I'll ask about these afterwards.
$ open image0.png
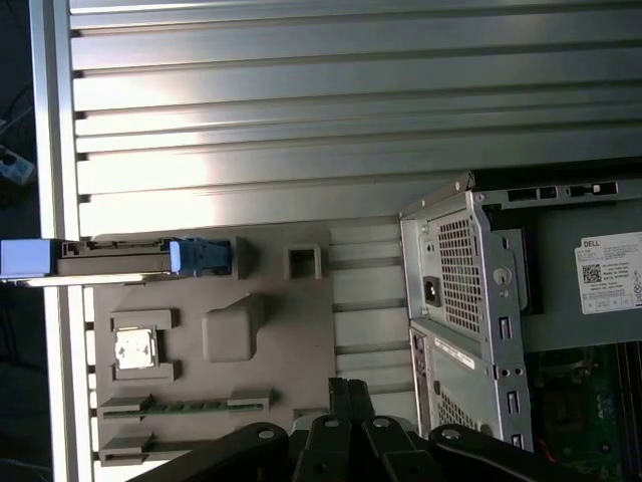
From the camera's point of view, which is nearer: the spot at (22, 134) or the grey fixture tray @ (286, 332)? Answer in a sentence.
The closer one is the grey fixture tray @ (286, 332).
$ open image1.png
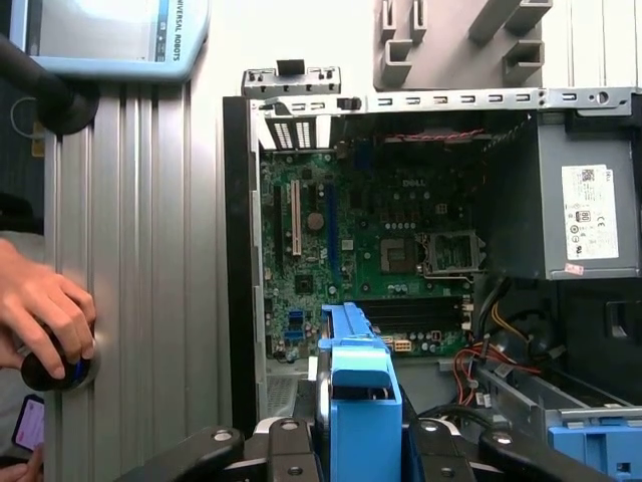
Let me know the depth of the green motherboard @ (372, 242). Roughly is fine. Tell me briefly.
Around 46 cm.
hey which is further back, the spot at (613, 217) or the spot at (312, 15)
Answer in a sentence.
The spot at (312, 15) is the more distant one.
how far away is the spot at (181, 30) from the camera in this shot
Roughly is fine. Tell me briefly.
Approximately 45 cm.
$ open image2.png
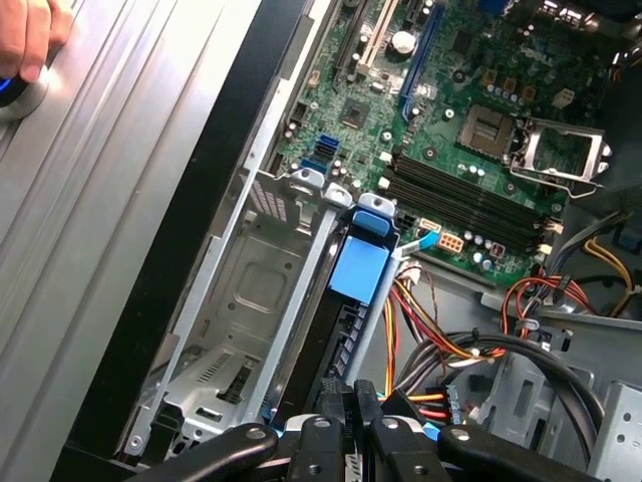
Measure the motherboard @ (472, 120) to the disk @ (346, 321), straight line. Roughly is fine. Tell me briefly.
Somewhere around 24 cm.
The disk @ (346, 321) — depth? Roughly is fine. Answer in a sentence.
It's roughly 19 cm from the lens.
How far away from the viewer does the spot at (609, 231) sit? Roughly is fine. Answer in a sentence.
It's 33 cm away.
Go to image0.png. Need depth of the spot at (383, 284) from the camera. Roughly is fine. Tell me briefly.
Roughly 37 cm.
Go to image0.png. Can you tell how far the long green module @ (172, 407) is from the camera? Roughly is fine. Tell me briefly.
Roughly 35 cm from the viewpoint.
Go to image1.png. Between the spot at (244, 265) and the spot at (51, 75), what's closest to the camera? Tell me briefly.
Should be the spot at (244, 265).
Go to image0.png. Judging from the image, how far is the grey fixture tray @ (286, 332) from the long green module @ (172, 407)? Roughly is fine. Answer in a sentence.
The distance is about 12 cm.
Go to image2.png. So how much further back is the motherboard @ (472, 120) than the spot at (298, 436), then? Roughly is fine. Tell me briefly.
Around 23 cm deeper.
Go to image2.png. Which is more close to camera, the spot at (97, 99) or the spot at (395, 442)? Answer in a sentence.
I'd say the spot at (395, 442).
